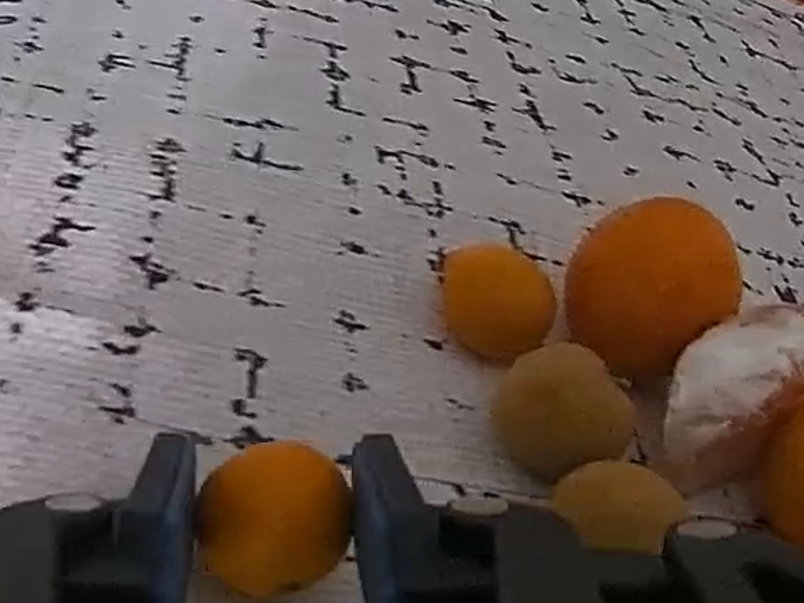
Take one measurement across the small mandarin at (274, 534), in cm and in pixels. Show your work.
True size: about 2.2 cm
Opposite edges: (274, 441), (274, 598)
Size in pixels = 598 - 441 = 157 px
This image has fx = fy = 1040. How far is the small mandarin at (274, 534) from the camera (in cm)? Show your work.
Distance from the camera = focal length * true size / size in pixels = 1040 * 2.2 / 157 = 14.6 cm
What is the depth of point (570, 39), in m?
0.38
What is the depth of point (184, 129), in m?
0.26
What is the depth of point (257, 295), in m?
0.22
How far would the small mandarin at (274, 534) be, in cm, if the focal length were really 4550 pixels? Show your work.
Distance from the camera = focal length * true size / size in pixels = 4550 * 2.2 / 157 = 63.8 cm
